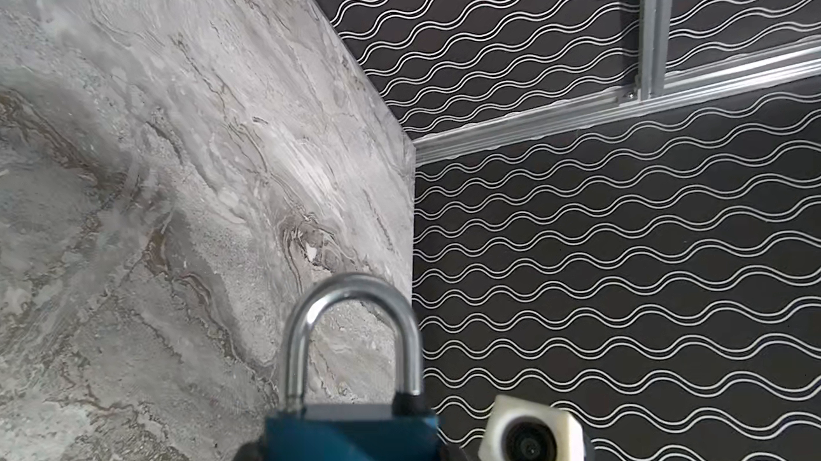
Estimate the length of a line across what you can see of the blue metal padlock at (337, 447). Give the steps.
Actual size ≈ 3.6 cm
Edge pixels: (264, 447), (438, 447)
Size in pixels = 438 - 264 = 174 px
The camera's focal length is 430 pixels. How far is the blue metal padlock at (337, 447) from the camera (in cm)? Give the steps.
Depth = focal length × actual size / size in pixels = 430 × 3.6 / 174 = 8.9 cm
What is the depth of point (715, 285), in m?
0.560
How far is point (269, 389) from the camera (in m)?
0.401
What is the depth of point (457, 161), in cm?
85.4
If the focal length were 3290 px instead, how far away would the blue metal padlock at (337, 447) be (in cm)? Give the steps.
Depth = focal length × actual size / size in pixels = 3290 × 3.6 / 174 = 68.1 cm
